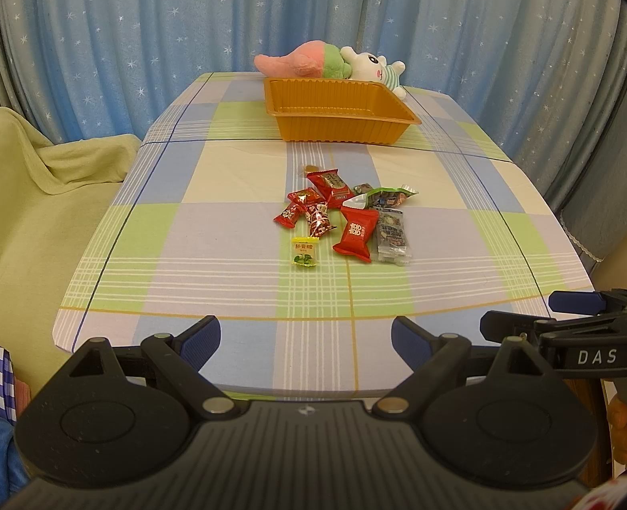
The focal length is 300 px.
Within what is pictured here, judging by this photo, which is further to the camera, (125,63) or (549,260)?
(125,63)

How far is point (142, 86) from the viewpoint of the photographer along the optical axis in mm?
782

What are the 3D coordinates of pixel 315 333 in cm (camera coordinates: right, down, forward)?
(0.2, 7.8, 29.1)

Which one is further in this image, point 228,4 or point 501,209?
point 228,4

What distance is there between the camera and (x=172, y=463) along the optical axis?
0.040 meters

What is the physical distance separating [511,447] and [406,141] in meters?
0.600

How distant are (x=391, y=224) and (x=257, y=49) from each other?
76.6 cm

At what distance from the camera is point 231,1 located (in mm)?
612

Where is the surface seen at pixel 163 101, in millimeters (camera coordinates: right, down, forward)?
(-530, -544, 860)

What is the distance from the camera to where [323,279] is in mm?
332

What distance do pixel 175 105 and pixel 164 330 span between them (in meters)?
0.564

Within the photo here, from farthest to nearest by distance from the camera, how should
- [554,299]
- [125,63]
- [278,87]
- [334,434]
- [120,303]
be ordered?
[125,63] → [278,87] → [120,303] → [554,299] → [334,434]

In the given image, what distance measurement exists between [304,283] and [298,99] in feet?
1.490

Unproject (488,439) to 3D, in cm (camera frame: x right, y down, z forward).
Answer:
(3.6, 3.8, 4.4)

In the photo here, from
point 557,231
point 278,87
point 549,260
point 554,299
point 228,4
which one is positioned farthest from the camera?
point 228,4

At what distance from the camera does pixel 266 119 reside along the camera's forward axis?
55.7 cm

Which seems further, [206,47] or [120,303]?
[206,47]

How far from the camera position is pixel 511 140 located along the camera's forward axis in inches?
40.39

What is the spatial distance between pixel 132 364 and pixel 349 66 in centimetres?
75.6

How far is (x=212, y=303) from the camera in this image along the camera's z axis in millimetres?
300

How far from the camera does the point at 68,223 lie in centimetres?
76.5

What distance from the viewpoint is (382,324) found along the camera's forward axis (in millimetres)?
303

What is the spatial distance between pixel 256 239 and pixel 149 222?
15.6 centimetres
